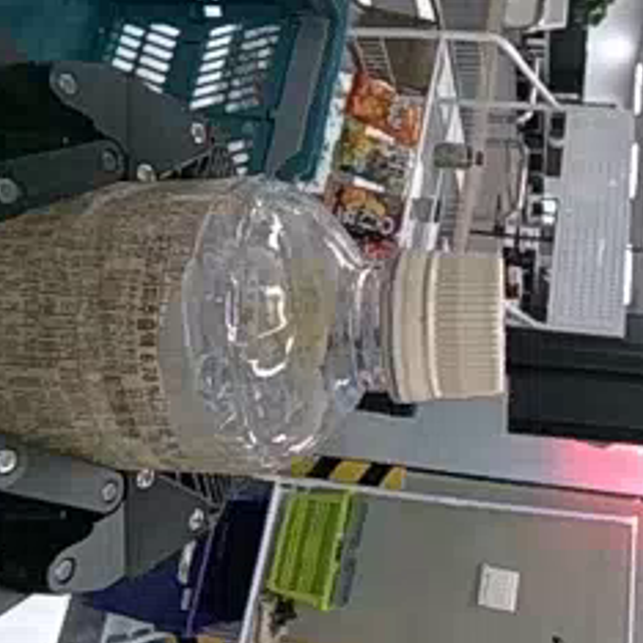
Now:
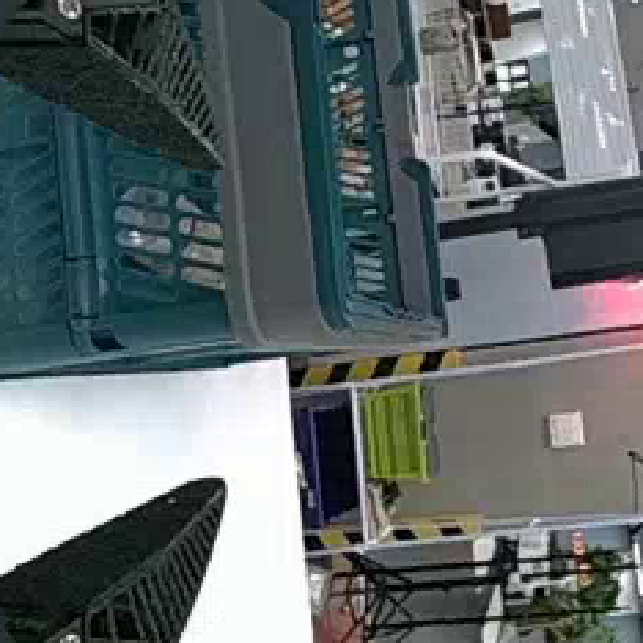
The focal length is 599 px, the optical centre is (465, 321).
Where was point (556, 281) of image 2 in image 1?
[514, 425]
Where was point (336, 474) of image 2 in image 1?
[227, 578]
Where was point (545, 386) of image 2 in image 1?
[488, 533]
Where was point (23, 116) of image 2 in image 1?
out of view
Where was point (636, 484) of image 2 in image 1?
out of view
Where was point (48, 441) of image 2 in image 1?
out of view
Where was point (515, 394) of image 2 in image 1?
[453, 533]
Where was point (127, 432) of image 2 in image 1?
out of view
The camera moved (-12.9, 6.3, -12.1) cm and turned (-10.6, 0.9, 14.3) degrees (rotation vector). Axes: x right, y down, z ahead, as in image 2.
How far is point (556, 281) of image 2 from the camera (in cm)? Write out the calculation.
Same point in image 1: (514, 425)
Lens distortion: small
Corrected for the turn = (514, 425) rotated by (10.6, -0.9, -14.3) degrees = (514, 300)
Parallax in x = 514 - 556 = -42 px
Pixels from centre = 514 - 465 = 49 px
Depth = (focal length × move right - pixels from centre × move ahead) / parallax = (599 × (-12.9) - 49 × (-12.1)) / (-42) = (-7727.1 - (-592.9)) / (-42) = -7134.2 / (-42) = 169.9 cm
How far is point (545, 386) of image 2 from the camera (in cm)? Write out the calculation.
Same point in image 1: (488, 533)
Lens distortion: small
Corrected for the turn = (488, 533) rotated by (10.6, -0.9, -14.3) degrees = (514, 405)
Parallax in x = 514 - 545 = -31 px
Pixels from centre = 514 - 465 = 49 px
Depth = (focal length × move right - pixels from centre × move ahead) / parallax = (599 × (-12.9) - 49 × (-12.1)) / (-31) = (-7727.1 - (-592.9)) / (-31) = -7134.2 / (-31) = 230.1 cm
